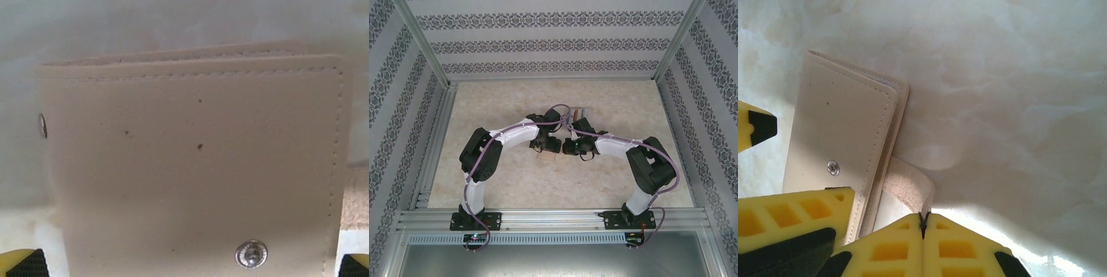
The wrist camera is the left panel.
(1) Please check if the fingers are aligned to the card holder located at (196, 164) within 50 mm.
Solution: Yes.
